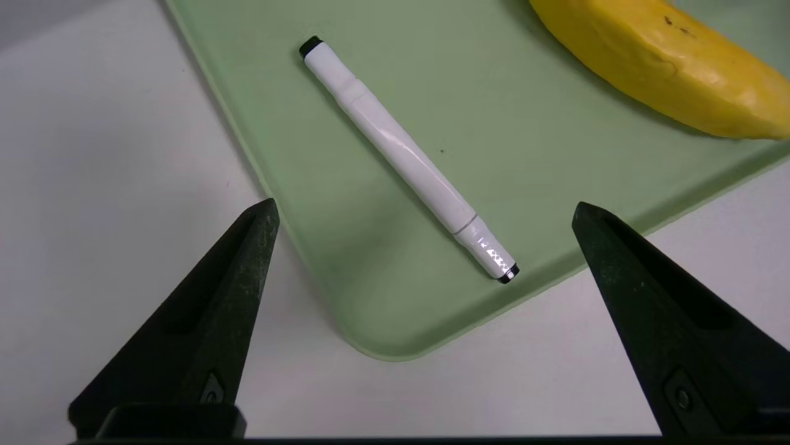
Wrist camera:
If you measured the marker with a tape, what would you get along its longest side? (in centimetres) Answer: 16 cm
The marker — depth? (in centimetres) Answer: 19 cm
